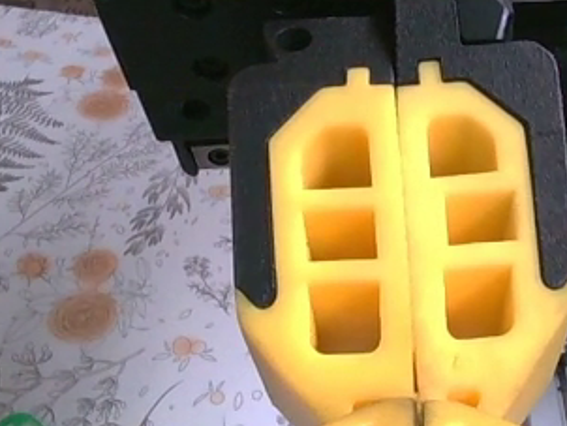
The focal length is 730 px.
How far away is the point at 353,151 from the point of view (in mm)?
115

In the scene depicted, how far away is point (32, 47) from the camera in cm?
69.0

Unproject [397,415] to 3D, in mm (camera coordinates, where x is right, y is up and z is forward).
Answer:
(13, -23, 84)

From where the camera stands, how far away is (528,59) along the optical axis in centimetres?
11.2

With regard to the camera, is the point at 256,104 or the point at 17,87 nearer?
the point at 256,104

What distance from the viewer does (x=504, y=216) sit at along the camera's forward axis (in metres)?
0.109

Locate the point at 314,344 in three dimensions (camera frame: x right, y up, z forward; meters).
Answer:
(0.005, -0.019, 0.110)

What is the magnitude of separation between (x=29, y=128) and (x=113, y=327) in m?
0.213

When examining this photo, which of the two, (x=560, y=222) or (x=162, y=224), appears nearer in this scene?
(x=560, y=222)

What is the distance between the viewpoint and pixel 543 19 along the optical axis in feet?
0.457

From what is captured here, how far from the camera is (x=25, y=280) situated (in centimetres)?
50.1

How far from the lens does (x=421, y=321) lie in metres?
0.103

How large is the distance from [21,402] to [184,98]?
0.342 metres

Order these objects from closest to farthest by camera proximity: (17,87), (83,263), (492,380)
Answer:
(492,380)
(83,263)
(17,87)

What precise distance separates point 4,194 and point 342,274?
0.495 meters

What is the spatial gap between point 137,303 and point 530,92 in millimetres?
410

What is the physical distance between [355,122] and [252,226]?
2.2 centimetres

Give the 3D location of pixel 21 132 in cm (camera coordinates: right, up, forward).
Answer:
(-20.0, 6.4, 60.5)

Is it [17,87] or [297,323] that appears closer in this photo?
[297,323]

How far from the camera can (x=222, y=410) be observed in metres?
0.438

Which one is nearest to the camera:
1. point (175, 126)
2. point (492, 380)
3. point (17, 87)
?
point (492, 380)

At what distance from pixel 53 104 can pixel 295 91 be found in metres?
0.554

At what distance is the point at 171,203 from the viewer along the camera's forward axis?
1.821 ft
